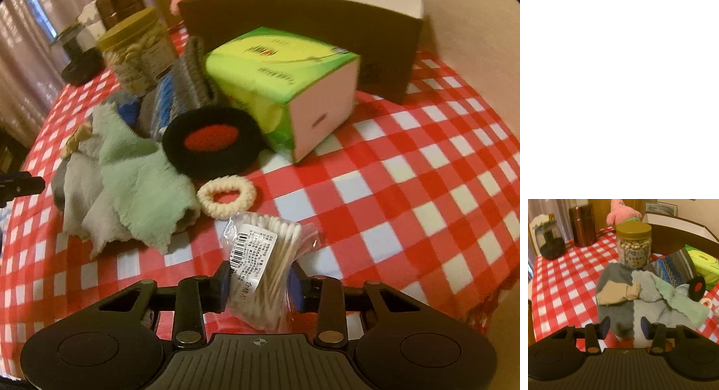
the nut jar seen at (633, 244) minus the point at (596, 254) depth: -15.0 centimeters
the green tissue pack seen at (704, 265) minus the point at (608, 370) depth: 18.8 centimeters
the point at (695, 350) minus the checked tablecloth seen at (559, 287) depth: -25.1 centimeters
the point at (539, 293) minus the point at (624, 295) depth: 6.8 centimeters
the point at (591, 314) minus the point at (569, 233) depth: -87.6 centimeters
